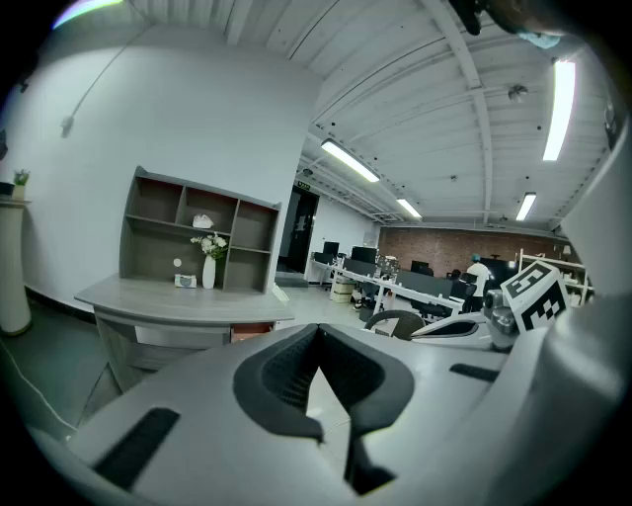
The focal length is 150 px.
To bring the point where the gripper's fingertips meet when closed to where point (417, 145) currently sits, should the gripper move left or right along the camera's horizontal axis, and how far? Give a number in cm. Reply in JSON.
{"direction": "right", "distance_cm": 148.4}

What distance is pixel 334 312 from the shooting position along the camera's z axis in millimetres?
2631

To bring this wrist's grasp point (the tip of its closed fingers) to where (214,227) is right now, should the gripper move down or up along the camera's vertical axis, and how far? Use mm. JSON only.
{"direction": "up", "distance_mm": 207}

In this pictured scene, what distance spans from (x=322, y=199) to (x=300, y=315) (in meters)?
3.225

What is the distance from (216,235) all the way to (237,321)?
0.445m

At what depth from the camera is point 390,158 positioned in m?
2.185

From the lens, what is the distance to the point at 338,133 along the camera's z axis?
1900 millimetres

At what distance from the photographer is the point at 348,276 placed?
2957mm

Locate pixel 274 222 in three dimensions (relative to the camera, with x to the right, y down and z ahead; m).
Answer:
(-0.273, -0.199, 0.937)

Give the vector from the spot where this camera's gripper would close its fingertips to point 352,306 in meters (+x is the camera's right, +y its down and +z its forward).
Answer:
(0.759, 1.091, 2.941)

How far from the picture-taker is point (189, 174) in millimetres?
649

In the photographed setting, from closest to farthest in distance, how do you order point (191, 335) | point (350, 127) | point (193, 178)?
point (191, 335) → point (193, 178) → point (350, 127)

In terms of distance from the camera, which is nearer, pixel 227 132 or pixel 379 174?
pixel 227 132

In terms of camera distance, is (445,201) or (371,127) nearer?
(371,127)

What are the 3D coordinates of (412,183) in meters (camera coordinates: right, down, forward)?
(2.074, -1.518, 2.731)

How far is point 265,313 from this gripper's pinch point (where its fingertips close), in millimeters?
642

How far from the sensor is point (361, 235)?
509.5 cm

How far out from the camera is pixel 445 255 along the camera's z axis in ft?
12.212

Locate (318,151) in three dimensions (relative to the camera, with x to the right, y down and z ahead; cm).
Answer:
(4.0, -179.4, 233.3)

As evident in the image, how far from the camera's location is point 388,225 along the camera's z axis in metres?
5.167

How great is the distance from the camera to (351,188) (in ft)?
11.201

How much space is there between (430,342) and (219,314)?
68.4 cm

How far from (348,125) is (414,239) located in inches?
170.90

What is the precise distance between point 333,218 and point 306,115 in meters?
3.486

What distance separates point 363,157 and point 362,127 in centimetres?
73.3

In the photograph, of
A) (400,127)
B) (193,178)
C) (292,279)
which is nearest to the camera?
(193,178)

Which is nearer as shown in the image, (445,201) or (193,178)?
(193,178)
